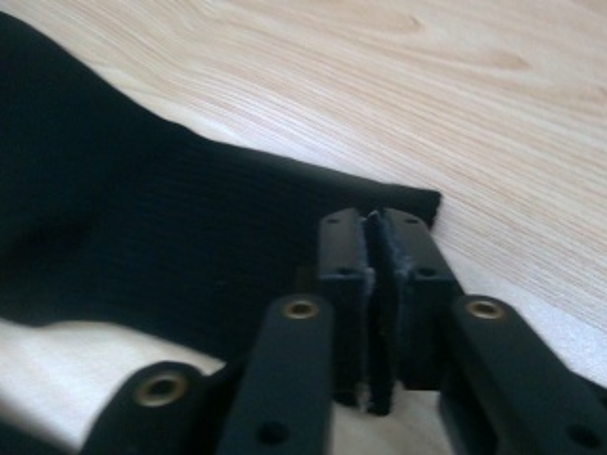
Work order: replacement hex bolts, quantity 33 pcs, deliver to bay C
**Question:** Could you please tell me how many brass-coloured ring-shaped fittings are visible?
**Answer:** Three brass-coloured ring-shaped fittings are visible.

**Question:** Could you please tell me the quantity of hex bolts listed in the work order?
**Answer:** 33 pcs

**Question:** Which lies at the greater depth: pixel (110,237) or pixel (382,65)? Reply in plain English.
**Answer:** Pixel (382,65) is more distant.

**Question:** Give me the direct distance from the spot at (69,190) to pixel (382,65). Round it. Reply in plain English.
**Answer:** Close to 5 in.

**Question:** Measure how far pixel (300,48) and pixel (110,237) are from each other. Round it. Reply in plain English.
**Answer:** Close to 5 in.

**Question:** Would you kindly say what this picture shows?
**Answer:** A black gripper is positioned over a piece of dark, finely ribbed fabric on a light wood-grain surface.

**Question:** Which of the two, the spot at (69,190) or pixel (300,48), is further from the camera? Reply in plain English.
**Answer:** Pixel (300,48) is farther.

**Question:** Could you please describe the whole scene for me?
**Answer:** A dark piece of fabric with fine ribbing stretches from the left side towards the middle of a pale wood-grain surface. The black jaws of a gripper reach in from the bottom and sit close together near the end of the fabric. The rest of the surface looks clear.

